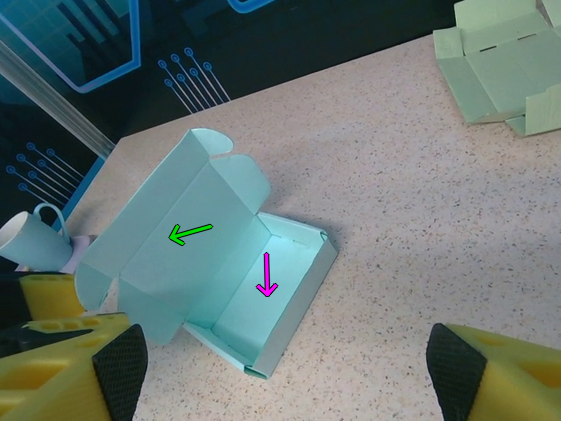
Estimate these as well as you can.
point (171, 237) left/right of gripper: left
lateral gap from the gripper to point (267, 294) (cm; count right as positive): -2
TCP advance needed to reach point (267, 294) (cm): 24
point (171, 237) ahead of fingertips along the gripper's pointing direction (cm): 21
